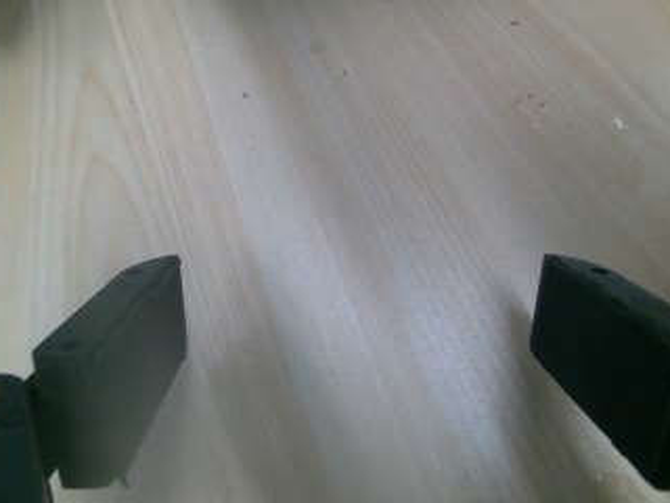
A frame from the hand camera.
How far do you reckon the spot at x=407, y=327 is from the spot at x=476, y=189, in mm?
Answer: 45 mm
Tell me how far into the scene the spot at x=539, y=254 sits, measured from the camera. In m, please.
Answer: 0.118 m
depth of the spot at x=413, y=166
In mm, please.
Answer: 132 mm
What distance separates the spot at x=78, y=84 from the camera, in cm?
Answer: 15.6 cm
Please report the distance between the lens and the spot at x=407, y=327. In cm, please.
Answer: 11.1 cm
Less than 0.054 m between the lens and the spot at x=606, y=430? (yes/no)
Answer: No
